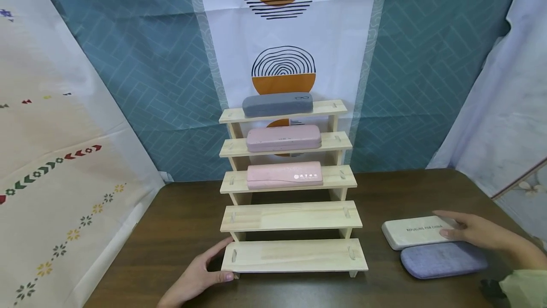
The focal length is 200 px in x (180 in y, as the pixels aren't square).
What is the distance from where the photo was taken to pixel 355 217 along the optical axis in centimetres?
42.4

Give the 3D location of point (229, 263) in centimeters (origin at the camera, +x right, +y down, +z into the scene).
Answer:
(-10.1, 25.7, 43.0)

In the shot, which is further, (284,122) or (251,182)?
(284,122)

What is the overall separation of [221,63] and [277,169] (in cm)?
29.4

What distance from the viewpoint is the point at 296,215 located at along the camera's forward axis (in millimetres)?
445

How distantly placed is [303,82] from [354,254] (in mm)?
441

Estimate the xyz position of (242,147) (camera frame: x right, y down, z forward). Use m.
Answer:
(-0.080, -0.020, 0.476)

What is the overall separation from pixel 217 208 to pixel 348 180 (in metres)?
0.389

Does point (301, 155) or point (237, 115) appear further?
point (301, 155)

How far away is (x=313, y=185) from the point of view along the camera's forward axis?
0.425 m

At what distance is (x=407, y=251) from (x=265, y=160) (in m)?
0.438

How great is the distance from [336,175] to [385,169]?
31.4 cm

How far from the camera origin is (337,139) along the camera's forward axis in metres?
0.461

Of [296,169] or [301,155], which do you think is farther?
[301,155]

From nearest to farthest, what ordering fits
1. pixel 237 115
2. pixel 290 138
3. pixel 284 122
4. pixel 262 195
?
pixel 290 138 → pixel 237 115 → pixel 284 122 → pixel 262 195

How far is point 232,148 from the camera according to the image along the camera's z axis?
1.555 feet

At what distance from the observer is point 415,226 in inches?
18.43

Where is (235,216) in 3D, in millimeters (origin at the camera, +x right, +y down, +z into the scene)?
(-92, 156, 456)

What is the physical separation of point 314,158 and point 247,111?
29.4cm

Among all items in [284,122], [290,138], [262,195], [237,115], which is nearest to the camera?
[290,138]

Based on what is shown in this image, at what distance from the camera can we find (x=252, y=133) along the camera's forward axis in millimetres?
467

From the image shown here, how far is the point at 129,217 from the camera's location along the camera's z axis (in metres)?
0.600

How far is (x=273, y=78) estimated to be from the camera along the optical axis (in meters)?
0.486
